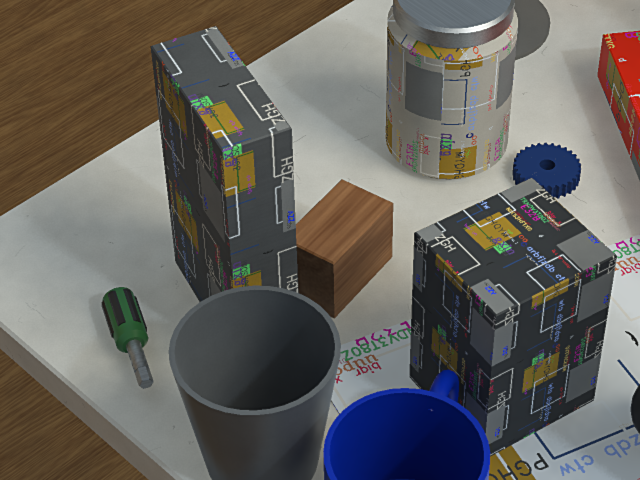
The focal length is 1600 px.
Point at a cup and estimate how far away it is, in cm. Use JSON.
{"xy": [257, 371], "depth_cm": 87.4}
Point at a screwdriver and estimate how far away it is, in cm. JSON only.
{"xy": [128, 330], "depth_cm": 91.8}
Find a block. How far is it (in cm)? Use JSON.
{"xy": [342, 245], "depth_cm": 92.5}
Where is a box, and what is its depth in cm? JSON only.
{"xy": [511, 310], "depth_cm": 79.3}
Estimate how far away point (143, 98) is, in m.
2.51
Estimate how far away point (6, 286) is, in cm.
97.2
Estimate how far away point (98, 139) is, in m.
2.44
